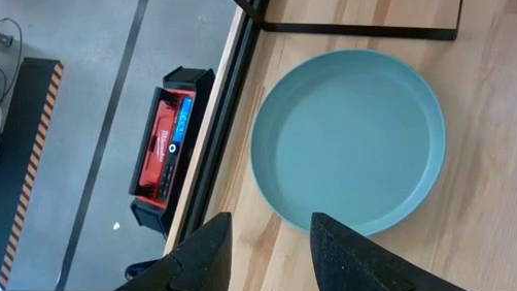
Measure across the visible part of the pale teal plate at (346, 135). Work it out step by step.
Physical span ≈ 18.7 cm
Opposite edges: (250, 136), (445, 147)
Apparent span = √((445 - 250)² + (147 - 136)²) = 195 px
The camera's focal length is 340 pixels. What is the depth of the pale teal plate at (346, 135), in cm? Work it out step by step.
Depth = focal length × physical span / apparent span = 340 × 18.7 / 195 = 32.6 cm
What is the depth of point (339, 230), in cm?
9.0
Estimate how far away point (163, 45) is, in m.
1.706
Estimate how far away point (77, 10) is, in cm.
212.1
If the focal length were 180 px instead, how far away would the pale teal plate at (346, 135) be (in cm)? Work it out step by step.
Depth = focal length × physical span / apparent span = 180 × 18.7 / 195 = 17.3 cm
